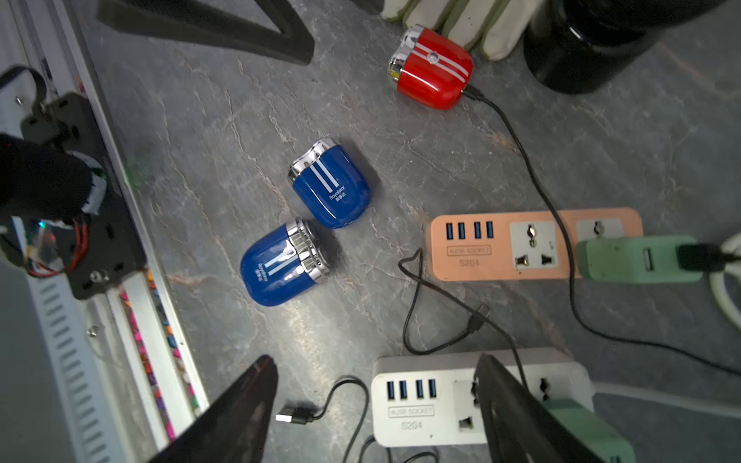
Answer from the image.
In the tool frame, the green adapter at pixel (642, 259) is offset from the fingertips by 6 inches right, 0 inches up and 3 inches forward.
The side-to-side move that centers the gripper on the red shaver at pixel (430, 66) is 2 inches right.
The gap between the jaw tips and the orange power strip at pixel (505, 245) is about 6 inches.
The approach-axis offset between the TCP and the red shaver at pixel (430, 66) is 8 inches.
